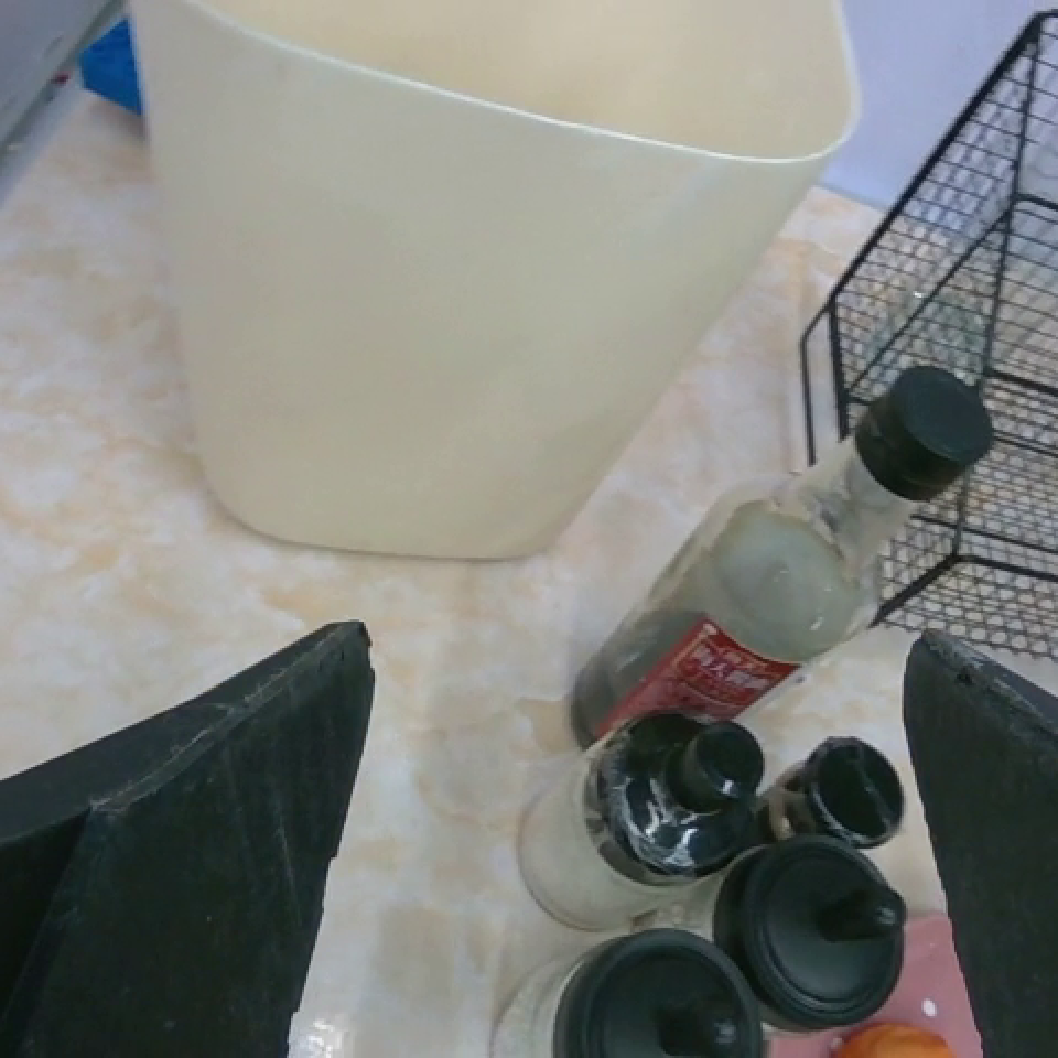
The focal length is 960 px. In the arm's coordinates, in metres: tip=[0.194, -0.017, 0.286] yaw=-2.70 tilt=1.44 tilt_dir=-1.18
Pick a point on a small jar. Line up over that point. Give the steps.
Small jar: at (642, 1001)
Going straight down, the gripper lands at: (394, 935)
Offset right in the picture ≈ 0.062 m
Offset up in the picture ≈ -0.032 m
Picture right, in the arm's axes = (cos(yaw), sin(yaw)) = (cos(-2.70), sin(-2.70)) = (-0.904, -0.427)
Picture up, in the arm's axes = (-sin(yaw), cos(yaw)) = (0.427, -0.904)
Move = offset right * picture right + offset up * picture up = 0.062 * (-0.904, -0.427) + (-0.032) * (0.427, -0.904) = (-0.070, 0.002) m
Target = tip + move = (0.194, -0.017) + (-0.070, 0.002) = (0.124, -0.015) m
Distance to move = sqrt((-0.070)^2 + 0.002^2) = 0.070 m
Lined up before the move (within 0.02 m)? 0.070 >= 0.02, so no
